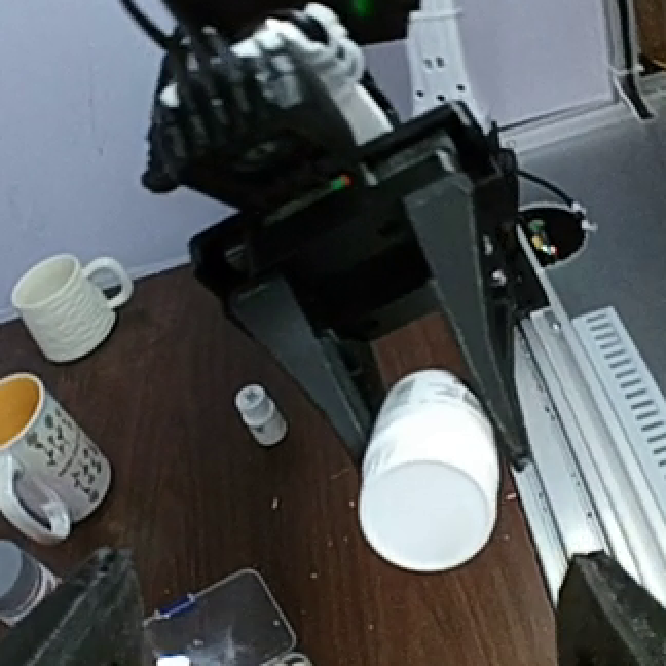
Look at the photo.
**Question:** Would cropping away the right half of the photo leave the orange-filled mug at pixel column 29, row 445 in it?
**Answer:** Yes.

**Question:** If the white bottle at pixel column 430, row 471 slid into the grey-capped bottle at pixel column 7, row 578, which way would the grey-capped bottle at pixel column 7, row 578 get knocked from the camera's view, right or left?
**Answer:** Left.

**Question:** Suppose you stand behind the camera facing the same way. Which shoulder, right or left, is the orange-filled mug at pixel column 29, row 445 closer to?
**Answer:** Left.

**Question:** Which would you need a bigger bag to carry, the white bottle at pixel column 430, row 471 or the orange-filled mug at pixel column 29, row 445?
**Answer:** The orange-filled mug.

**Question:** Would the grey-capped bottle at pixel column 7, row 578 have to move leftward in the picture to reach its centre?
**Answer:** No.

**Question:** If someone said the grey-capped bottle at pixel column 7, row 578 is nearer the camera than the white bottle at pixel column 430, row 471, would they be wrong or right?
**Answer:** Wrong.

